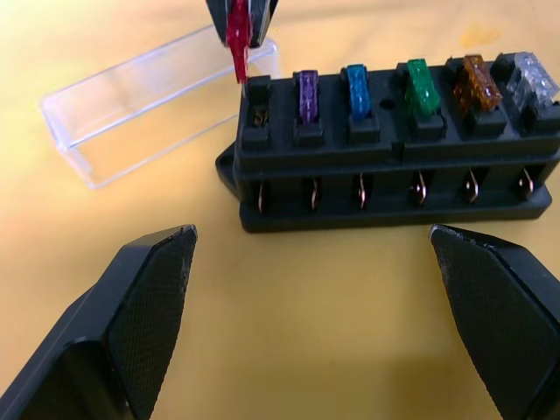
Looking through the camera, the spot at pixel (550,227) is about 10.6 centimetres away.
The red fuse at (237,35) sits 8.9 centimetres from the camera.
Judging by eye, the spot at pixel (359,292) is 10.1 centimetres from the camera.
